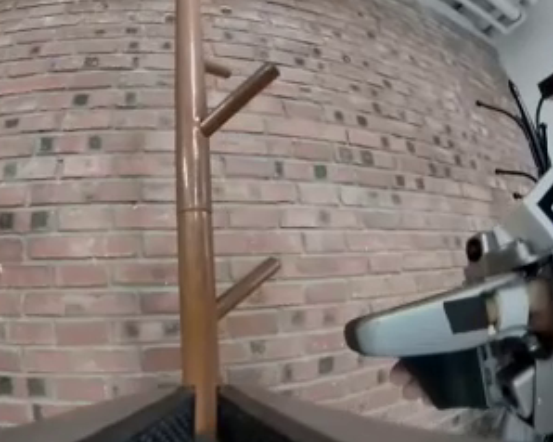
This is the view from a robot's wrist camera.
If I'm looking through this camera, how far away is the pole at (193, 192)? 23.4 centimetres or so.
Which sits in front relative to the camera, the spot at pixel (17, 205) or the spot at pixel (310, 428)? The spot at pixel (310, 428).
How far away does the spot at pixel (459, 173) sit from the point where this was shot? Depth: 97.1 centimetres.
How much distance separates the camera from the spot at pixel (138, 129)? Roughly 56.1 centimetres.
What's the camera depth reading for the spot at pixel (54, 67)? The spot at pixel (54, 67) sits about 51.4 centimetres away.
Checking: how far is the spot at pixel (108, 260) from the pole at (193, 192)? Approximately 36.7 centimetres.
